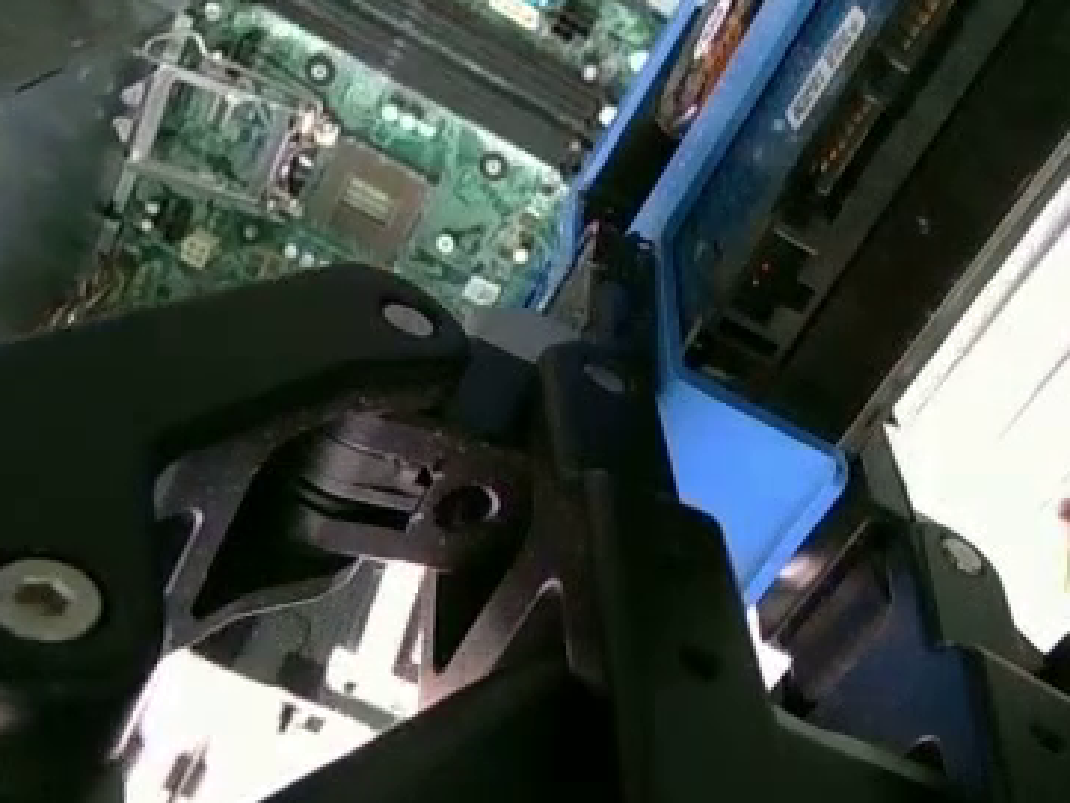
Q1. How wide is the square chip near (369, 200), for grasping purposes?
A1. 43 millimeters

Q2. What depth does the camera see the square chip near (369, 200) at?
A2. 473 millimeters

